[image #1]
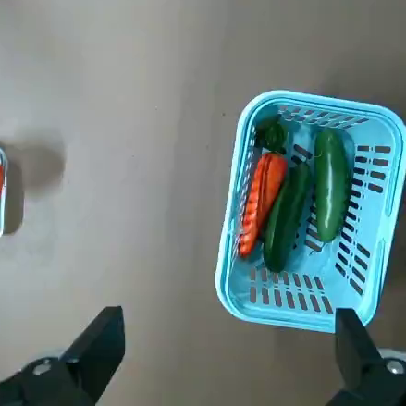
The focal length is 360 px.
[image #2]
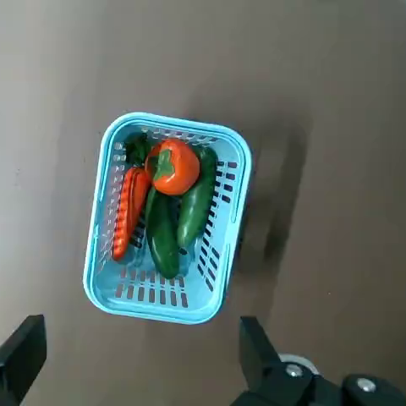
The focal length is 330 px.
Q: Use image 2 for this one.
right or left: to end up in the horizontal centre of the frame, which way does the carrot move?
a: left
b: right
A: b
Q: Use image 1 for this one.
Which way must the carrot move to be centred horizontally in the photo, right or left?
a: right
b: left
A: b
